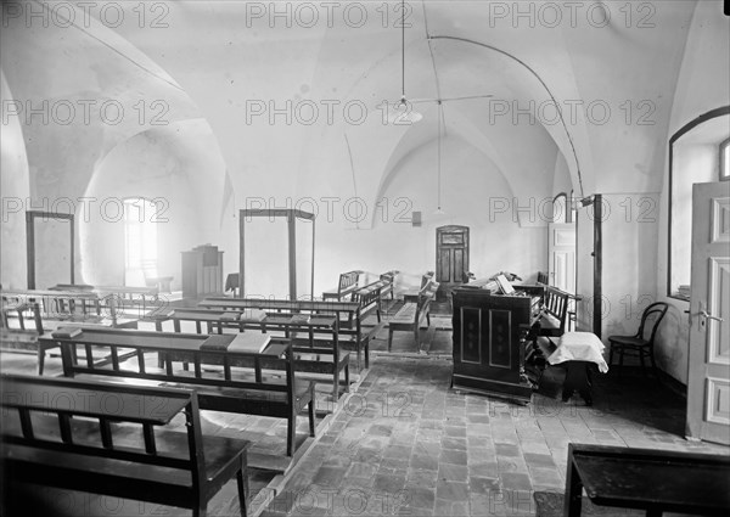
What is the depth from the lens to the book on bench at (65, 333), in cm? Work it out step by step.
Opposite edges: (52, 333), (82, 333)
Physical span parallel to the image plane ~ 20.8 cm
Span in the image = 82 - 52 = 30 px
Focal length ~ 380 px
Depth = focal length * physical span / span in the image = 380 * 20.8 / 30 = 263.5 cm
